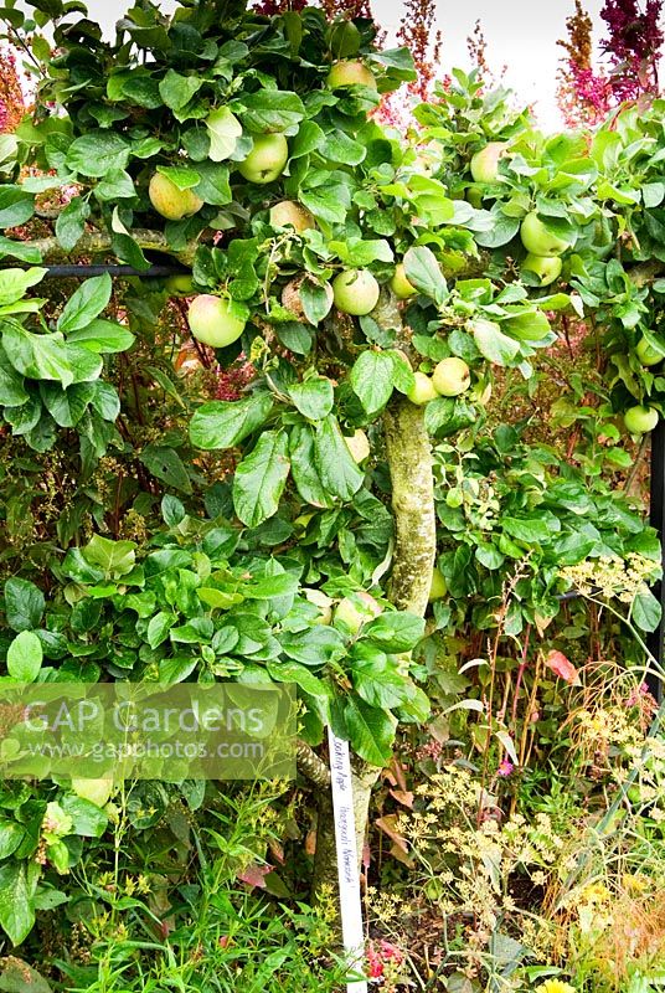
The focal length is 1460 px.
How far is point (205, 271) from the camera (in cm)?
182.0
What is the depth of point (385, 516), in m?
2.134
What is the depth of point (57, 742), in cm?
175.1
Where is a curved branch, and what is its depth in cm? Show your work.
Position in the image: (411, 505)
Endpoints: (403, 399), (418, 615)
Size in pixels = sqrt((418 - 403)**2 + (615 - 399)**2) = 217 px
Real size ~ 31.0 cm
Distance = focal length * real size / size in pixels = 1460 * 31.0 / 217 = 208.6 cm
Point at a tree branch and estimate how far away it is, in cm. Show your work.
Position in the image: (106, 246)
Endpoints: (22, 245), (196, 246)
Size in pixels = sqrt((196 - 22)**2 + (246 - 245)**2) = 174 px
Real size ~ 21.5 cm
Distance = focal length * real size / size in pixels = 1460 * 21.5 / 174 = 180.4 cm
